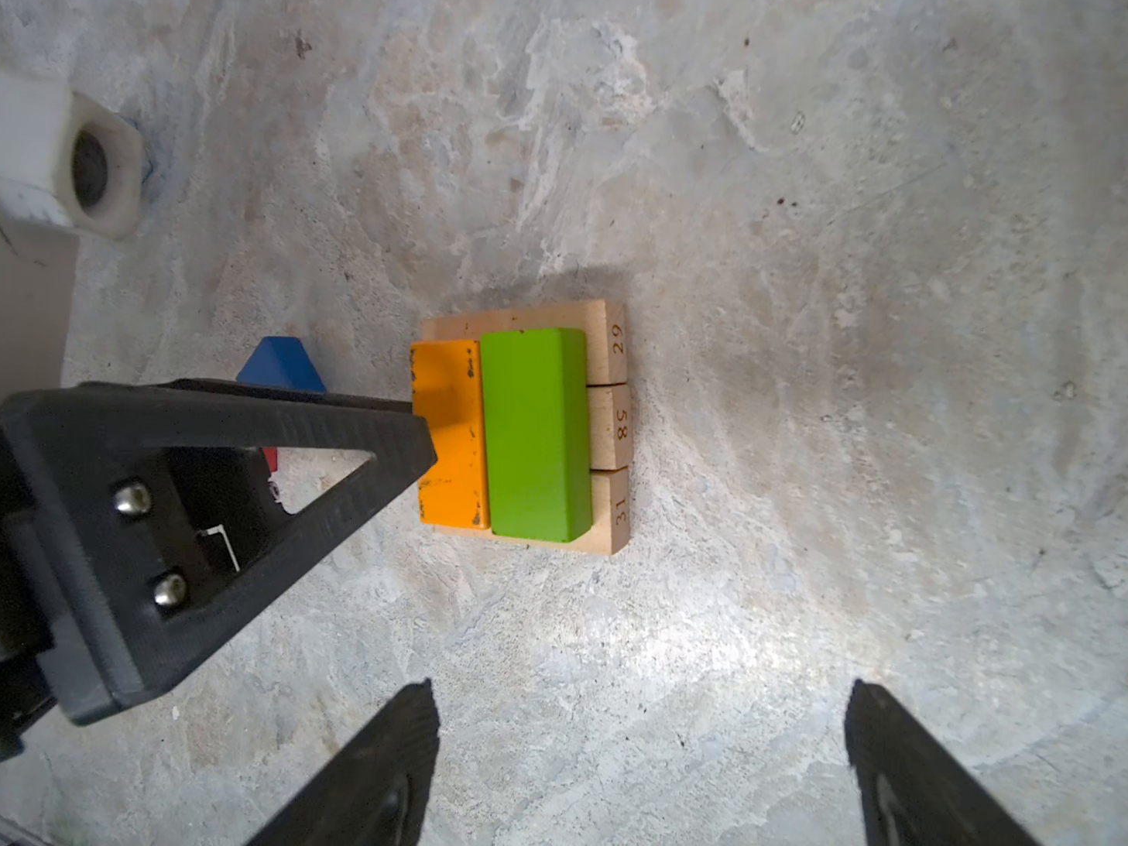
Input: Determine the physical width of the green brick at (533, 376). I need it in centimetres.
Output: 3.2 cm
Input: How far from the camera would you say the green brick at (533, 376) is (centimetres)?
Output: 15.4 cm
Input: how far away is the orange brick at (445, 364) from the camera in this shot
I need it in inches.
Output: 6.6 in
